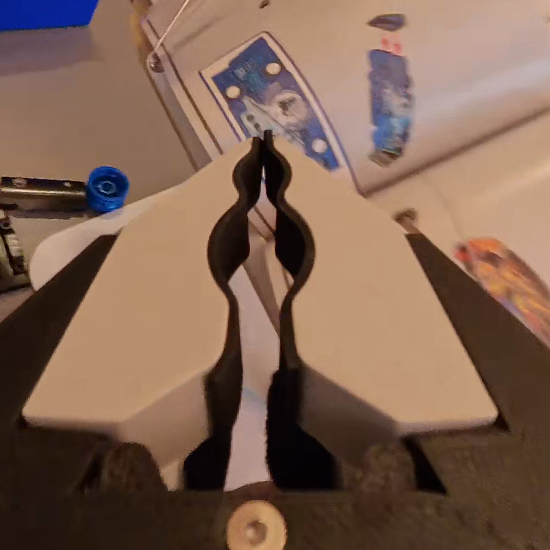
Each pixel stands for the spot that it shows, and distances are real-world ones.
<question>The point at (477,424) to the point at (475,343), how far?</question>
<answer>Just about 1.3cm.</answer>
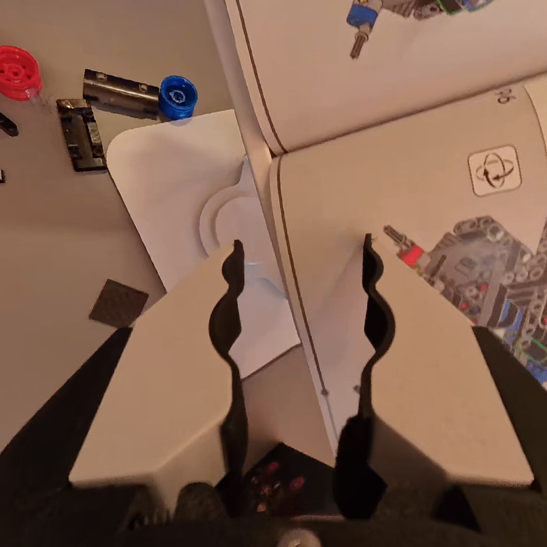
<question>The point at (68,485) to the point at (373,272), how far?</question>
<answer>Just about 9.3cm.</answer>
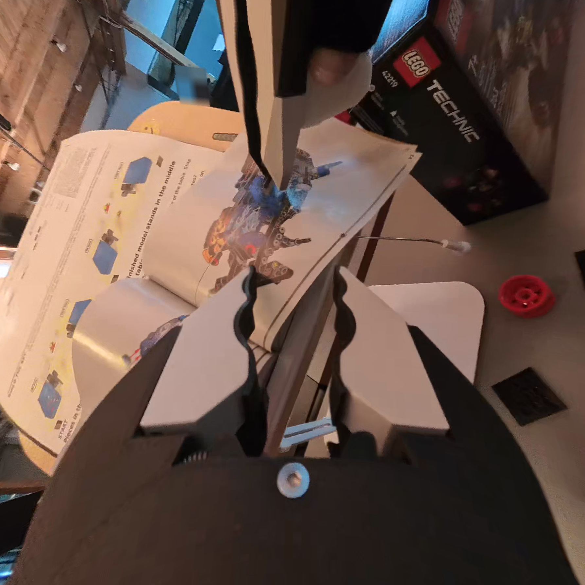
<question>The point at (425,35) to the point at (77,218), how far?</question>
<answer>Just about 30.5cm.</answer>
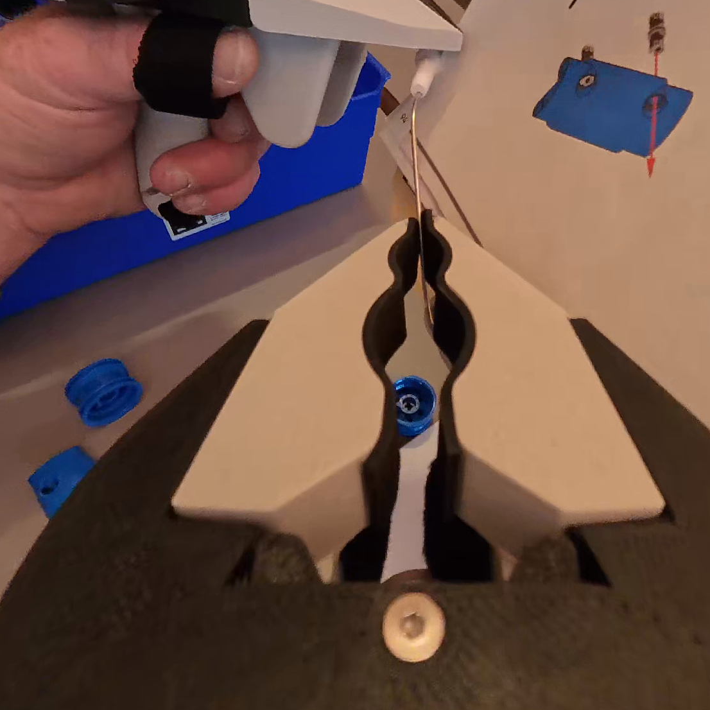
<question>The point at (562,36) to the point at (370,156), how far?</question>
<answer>Just about 31.4cm.</answer>
